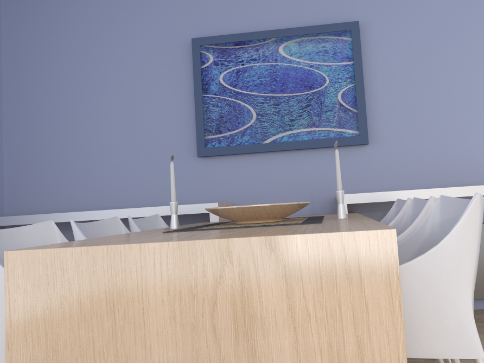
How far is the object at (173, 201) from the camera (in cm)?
221.9
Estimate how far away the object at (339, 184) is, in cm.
213.5
